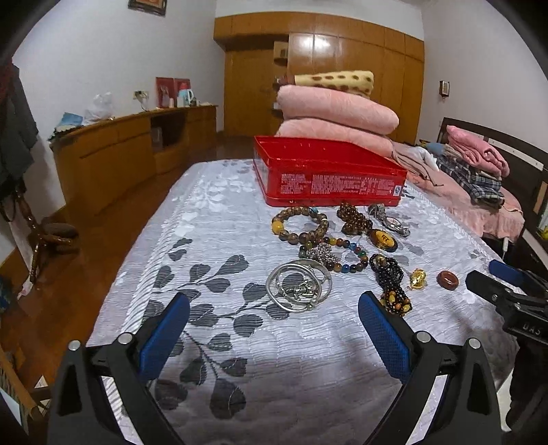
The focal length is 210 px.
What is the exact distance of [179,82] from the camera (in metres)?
2.088

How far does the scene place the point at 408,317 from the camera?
144 millimetres

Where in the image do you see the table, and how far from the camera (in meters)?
(219, 240), 0.223 meters

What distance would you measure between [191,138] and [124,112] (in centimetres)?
88.0

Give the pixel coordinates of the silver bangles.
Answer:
(299,285)

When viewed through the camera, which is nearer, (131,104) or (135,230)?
(135,230)

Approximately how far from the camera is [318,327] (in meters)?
0.141

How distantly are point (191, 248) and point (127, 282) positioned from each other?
0.254ft

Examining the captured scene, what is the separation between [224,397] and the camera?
0.306ft

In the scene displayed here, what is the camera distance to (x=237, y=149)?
8.901 feet

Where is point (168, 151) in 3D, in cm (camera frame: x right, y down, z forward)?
(-101.5, -78.8, 172.6)

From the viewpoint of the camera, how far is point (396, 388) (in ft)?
0.306

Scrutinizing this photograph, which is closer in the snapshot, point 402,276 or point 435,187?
point 402,276

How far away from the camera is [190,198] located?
30.6cm

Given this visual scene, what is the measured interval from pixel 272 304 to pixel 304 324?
0.030 metres

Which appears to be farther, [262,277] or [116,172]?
[116,172]

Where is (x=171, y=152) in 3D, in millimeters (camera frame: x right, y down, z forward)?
(-992, -786, 1759)

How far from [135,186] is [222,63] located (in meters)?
3.193

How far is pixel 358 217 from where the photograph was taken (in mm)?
264
